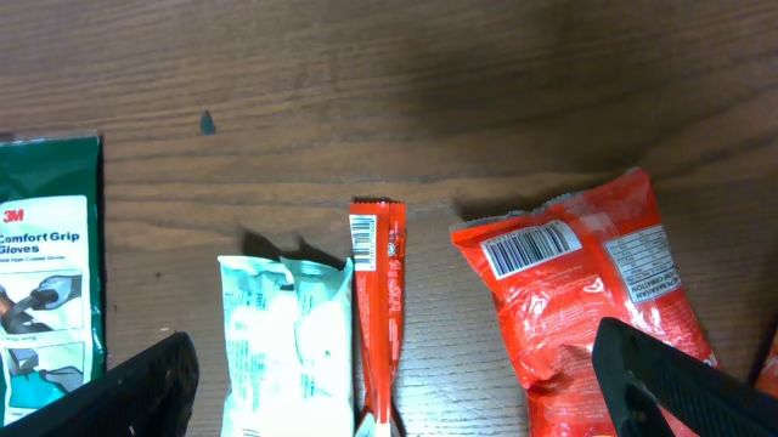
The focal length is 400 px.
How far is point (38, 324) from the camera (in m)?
0.250
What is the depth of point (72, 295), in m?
0.252
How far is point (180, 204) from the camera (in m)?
0.256
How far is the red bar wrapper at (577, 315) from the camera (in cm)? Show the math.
Actual span: about 8.8 cm
Edge pixels: (505, 342), (679, 279)
Span in pixels = sqrt((679 - 505)^2 + (342 - 279)^2) = 185 px
Depth = focal length * actual span / span in pixels = 400 * 8.8 / 185 = 19.0 cm
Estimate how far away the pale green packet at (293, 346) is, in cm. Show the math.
Actual span: about 6.9 cm
Edge pixels: (226, 347), (350, 346)
Span in pixels = sqrt((350 - 226)^2 + (347 - 346)^2) = 124 px
Depth = focal length * actual span / span in pixels = 400 * 6.9 / 124 = 22.3 cm
